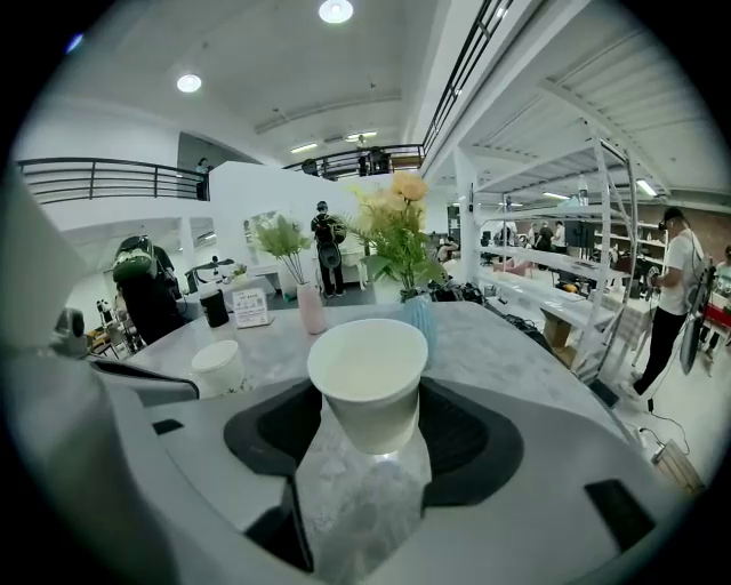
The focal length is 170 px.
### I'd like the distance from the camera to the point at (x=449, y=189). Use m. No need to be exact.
around 4.44 meters

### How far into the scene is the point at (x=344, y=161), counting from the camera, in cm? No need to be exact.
around 434 centimeters

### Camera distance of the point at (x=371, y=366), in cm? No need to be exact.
around 8 centimeters

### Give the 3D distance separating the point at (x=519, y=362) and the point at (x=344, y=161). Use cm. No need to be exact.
around 590 centimeters

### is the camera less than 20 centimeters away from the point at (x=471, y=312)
nope

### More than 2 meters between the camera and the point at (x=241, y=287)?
nope

